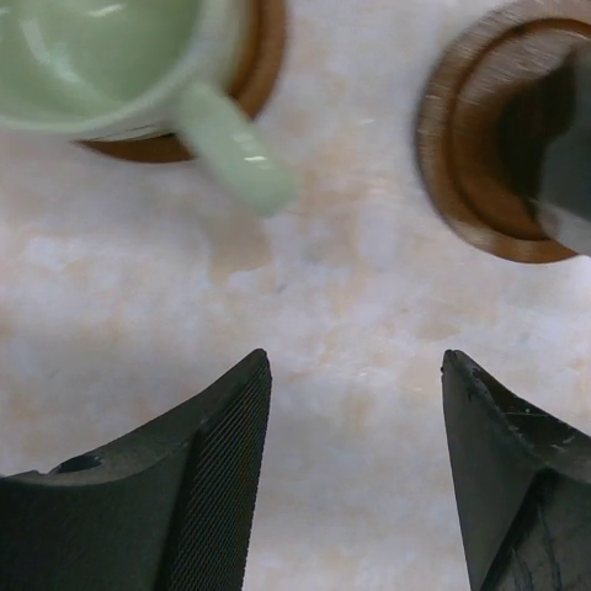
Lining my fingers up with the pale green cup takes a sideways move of 11.3 cm to the left.
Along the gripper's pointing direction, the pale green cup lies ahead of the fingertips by 12.1 cm.
